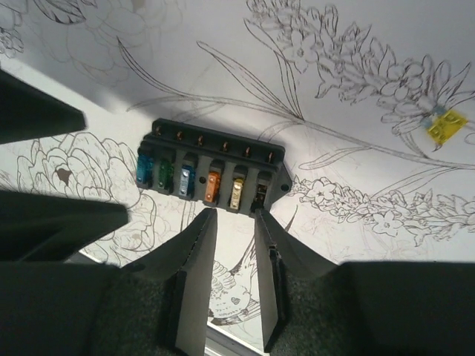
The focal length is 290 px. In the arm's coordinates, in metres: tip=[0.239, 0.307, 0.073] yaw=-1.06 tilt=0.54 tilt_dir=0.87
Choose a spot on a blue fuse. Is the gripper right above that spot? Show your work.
Blue fuse: pixel (144, 162)
Going straight down, the gripper lands at: (242, 189)
Offset right in the image ≈ -0.064 m
Offset up in the image ≈ 0.013 m
Image right, in the arm's axes = (cos(yaw), sin(yaw)) = (cos(-1.06), sin(-1.06)) = (0.489, -0.872)
Image up, in the arm's axes = (-sin(yaw), cos(yaw)) = (0.872, 0.489)
Move = offset right × image right + offset up × image up = -0.064 × (0.489, -0.872) + 0.013 × (0.872, 0.489) = (-0.020, 0.062) m
New position = tip + move = (0.239, 0.307) + (-0.020, 0.062) = (0.219, 0.369) m
Length of the move = √((-0.020)² + 0.062²) = 0.065 m
Lined up (within 0.02 m)? 0.065 ≥ 0.02, so no
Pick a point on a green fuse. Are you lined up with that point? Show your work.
Green fuse: pixel (165, 168)
Going straight down, the gripper lands at: (242, 189)
Offset right in the image ≈ -0.051 m
Offset up in the image ≈ 0.009 m
Image right, in the arm's axes = (cos(yaw), sin(yaw)) = (cos(-1.06), sin(-1.06)) = (0.489, -0.872)
Image up, in the arm's axes = (-sin(yaw), cos(yaw)) = (0.872, 0.489)
Move = offset right × image right + offset up × image up = -0.051 × (0.489, -0.872) + 0.009 × (0.872, 0.489) = (-0.017, 0.049) m
New position = tip + move = (0.239, 0.307) + (-0.017, 0.049) = (0.222, 0.356) m
Length of the move = √((-0.017)² + 0.049²) = 0.052 m
Lined up (within 0.02 m)? 0.052 ≥ 0.02, so no
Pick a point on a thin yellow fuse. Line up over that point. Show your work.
Thin yellow fuse: pixel (446, 126)
Going straight down, the gripper lands at: (242, 189)
Offset right in the image ≈ 0.117 m
Offset up in the image ≈ 0.037 m
Image right, in the arm's axes = (cos(yaw), sin(yaw)) = (cos(-1.06), sin(-1.06)) = (0.489, -0.872)
Image up, in the arm's axes = (-sin(yaw), cos(yaw)) = (0.872, 0.489)
Move = offset right × image right + offset up × image up = 0.117 × (0.489, -0.872) + 0.037 × (0.872, 0.489) = (0.089, -0.084) m
New position = tip + move = (0.239, 0.307) + (0.089, -0.084) = (0.328, 0.223) m
Length of the move = √(0.089² + (-0.084)²) = 0.122 m
Lined up before moving (within 0.02 m)? 0.122 ≥ 0.02, so no
